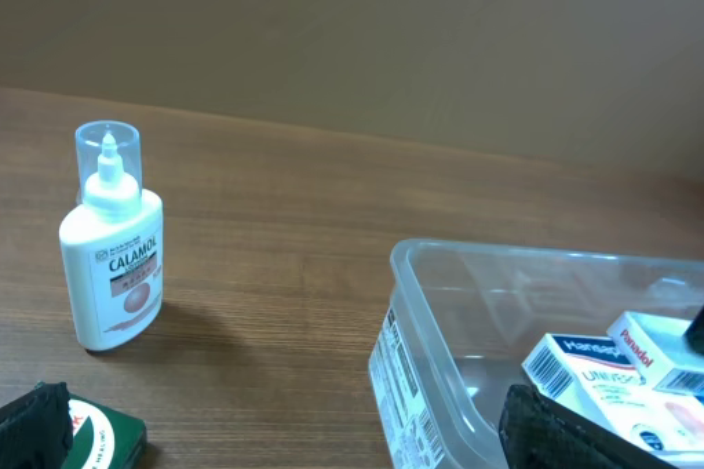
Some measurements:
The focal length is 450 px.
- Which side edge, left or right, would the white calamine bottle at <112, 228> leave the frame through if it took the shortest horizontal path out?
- Left
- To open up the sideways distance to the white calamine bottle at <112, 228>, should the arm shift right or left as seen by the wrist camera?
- Right
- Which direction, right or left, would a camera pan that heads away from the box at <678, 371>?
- Left
